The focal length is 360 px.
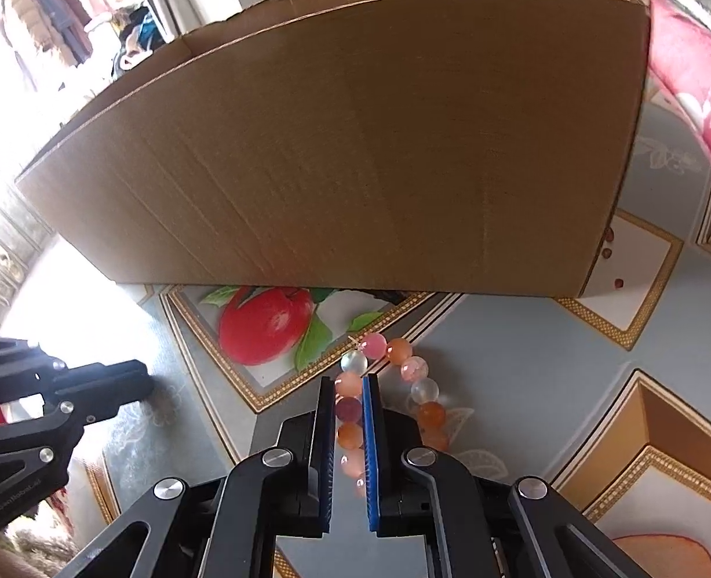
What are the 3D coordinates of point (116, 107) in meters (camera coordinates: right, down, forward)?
(-0.082, -0.064, 0.091)

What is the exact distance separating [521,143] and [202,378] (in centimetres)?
17.3

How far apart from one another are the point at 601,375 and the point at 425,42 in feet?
0.43

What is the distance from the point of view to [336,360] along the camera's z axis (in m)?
0.15

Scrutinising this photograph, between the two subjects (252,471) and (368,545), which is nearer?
(252,471)

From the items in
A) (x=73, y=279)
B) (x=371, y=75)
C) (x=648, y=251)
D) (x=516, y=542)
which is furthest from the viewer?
(x=73, y=279)

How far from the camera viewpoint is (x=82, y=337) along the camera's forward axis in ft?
0.74

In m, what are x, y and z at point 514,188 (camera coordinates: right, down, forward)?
(0.047, -0.030, 0.096)

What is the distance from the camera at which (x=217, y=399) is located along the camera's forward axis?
0.523 ft

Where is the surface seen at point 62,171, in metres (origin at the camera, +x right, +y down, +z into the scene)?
(-0.143, -0.060, 0.124)

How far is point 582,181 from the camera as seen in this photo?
0.280ft

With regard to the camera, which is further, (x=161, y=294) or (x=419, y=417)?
(x=161, y=294)

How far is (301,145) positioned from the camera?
0.324 feet

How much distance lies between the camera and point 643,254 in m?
0.13

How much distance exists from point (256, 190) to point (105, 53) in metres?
2.78

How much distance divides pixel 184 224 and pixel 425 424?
133 millimetres

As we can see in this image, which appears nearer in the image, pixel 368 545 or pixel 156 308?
pixel 368 545

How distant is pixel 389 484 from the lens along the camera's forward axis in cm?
7.0

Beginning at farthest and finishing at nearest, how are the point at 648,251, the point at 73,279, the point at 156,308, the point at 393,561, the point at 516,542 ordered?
the point at 73,279 → the point at 156,308 → the point at 648,251 → the point at 393,561 → the point at 516,542

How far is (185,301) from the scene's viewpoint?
0.21 m

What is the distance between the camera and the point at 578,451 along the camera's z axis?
101 millimetres

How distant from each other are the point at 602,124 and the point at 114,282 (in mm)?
326

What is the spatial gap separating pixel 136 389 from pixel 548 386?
0.20 metres
